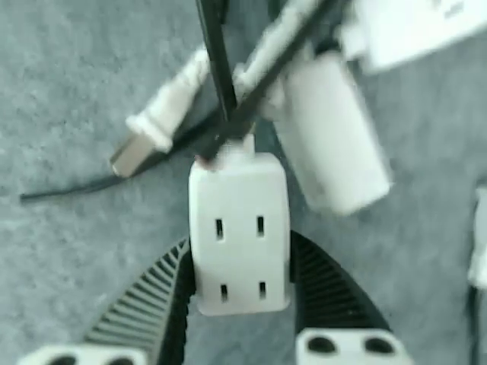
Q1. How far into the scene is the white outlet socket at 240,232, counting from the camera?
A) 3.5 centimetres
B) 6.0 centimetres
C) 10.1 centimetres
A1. C

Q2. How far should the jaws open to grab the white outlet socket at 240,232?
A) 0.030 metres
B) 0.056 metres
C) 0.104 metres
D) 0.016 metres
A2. A

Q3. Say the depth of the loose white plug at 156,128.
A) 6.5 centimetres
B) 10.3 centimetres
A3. B

